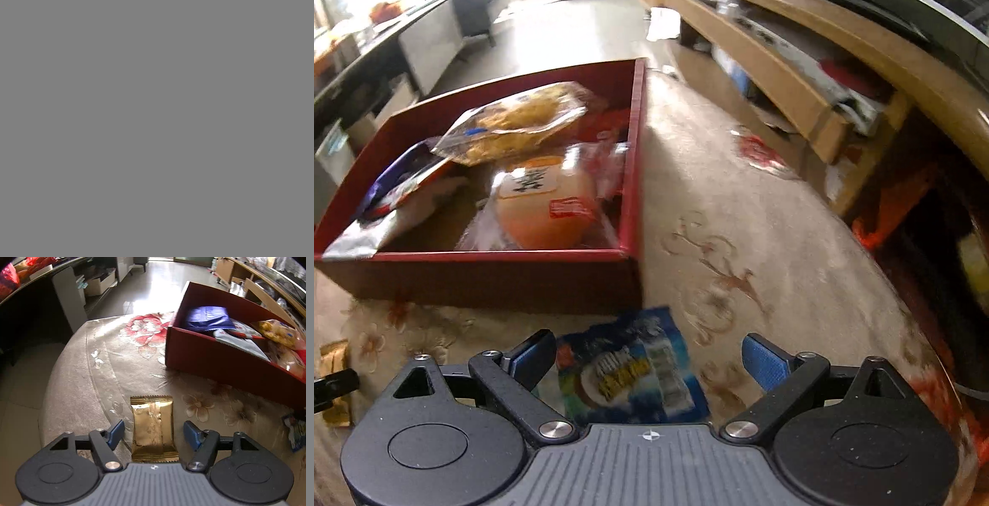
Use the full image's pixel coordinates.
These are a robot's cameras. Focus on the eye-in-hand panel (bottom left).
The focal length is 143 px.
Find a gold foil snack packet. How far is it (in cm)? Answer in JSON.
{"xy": [154, 428], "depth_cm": 14.6}
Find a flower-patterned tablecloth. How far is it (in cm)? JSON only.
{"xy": [107, 364], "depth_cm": 19.3}
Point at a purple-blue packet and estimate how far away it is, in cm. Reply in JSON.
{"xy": [207, 317], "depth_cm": 16.9}
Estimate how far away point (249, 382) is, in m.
0.158
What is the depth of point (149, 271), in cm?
116.6
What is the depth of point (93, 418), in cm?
15.9
